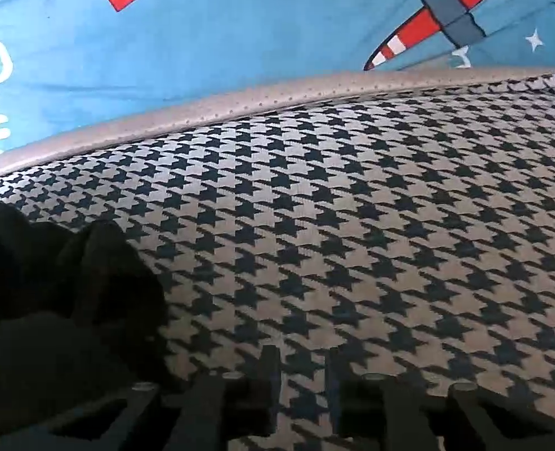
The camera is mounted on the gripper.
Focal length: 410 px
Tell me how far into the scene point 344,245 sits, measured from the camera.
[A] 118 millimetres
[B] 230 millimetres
[B] 230 millimetres
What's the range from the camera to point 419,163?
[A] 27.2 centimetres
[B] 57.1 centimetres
[A] 27.2 centimetres
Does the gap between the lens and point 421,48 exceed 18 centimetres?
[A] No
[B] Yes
[B] Yes
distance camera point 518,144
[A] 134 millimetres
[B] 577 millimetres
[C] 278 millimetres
[C] 278 millimetres
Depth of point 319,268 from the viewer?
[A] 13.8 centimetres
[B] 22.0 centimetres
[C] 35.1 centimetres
[B] 22.0 centimetres
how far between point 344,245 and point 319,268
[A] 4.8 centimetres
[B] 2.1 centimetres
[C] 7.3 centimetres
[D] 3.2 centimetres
[B] 2.1 centimetres
